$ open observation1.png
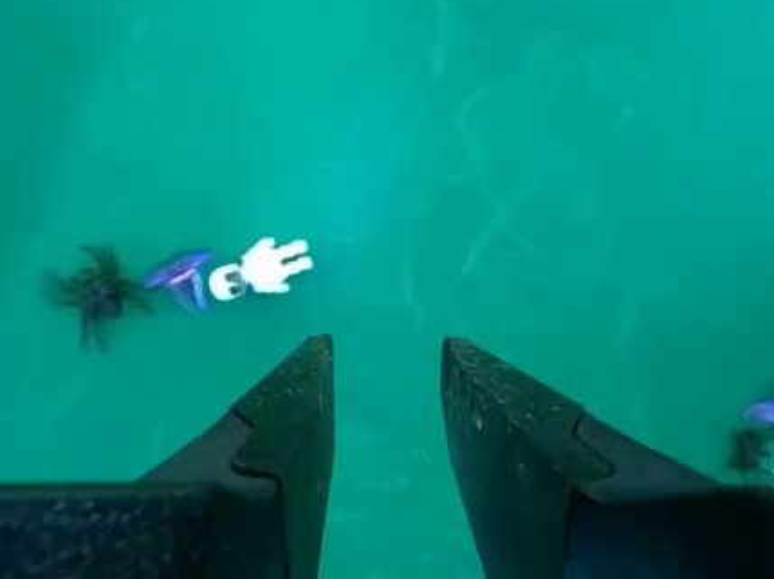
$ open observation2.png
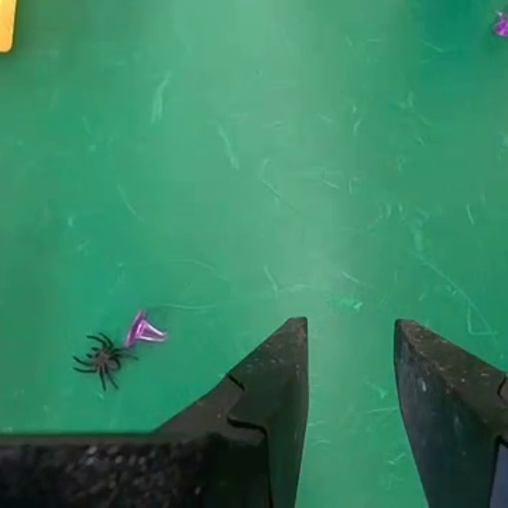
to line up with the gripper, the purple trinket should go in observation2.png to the right.
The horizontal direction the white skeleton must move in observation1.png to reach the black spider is left.
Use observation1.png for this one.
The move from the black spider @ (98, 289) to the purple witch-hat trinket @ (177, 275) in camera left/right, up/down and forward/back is 2.5 cm to the right, 0.5 cm up and 0.6 cm forward.
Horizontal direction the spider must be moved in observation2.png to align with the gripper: right.
